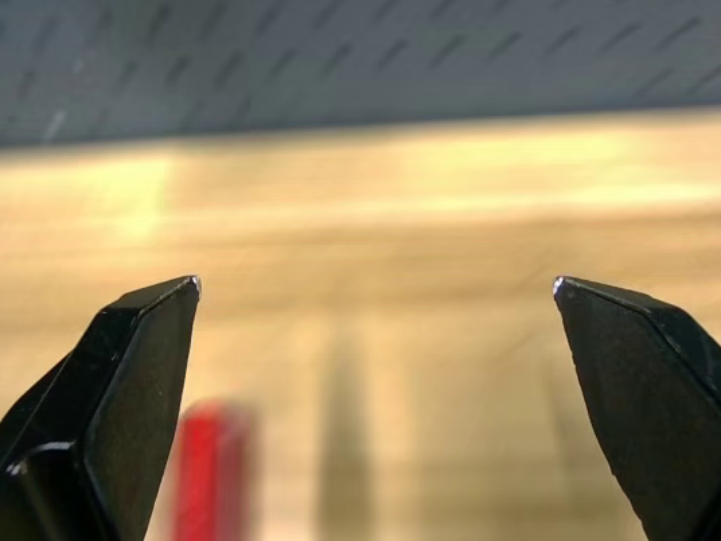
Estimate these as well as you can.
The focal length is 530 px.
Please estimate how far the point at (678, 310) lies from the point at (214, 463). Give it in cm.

~14.5 cm

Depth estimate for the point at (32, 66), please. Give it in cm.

I'd estimate 23.3 cm.

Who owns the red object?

The photo doesn't show who owns it, so I can't tell.

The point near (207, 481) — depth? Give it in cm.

About 17.0 cm.

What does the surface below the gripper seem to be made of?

Light-coloured wood

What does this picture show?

Two black gripper fingers are open above a blurry light-brown surface, with a red object near the bottom left and a dark grey textured area along the top.

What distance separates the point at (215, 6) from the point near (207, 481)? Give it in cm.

Around 18.1 cm, point to point.

